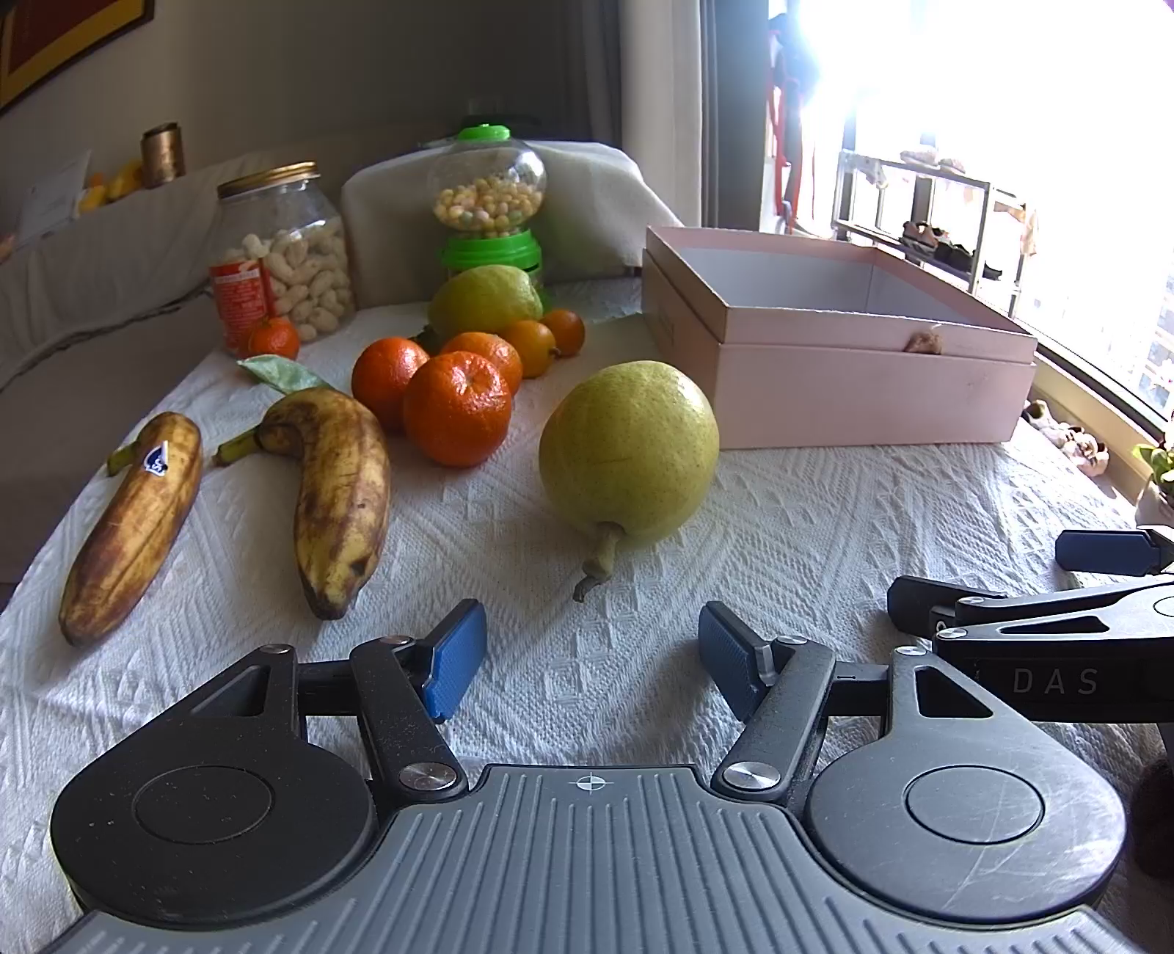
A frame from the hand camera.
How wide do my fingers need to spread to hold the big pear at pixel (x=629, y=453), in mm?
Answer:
63 mm
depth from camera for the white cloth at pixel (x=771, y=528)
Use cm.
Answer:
20.4 cm
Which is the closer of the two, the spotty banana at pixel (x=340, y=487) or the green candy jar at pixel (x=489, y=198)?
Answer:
the spotty banana
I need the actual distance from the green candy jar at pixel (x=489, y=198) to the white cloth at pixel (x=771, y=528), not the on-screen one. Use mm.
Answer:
297 mm
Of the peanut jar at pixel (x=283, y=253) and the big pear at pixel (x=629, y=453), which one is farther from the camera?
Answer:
the peanut jar
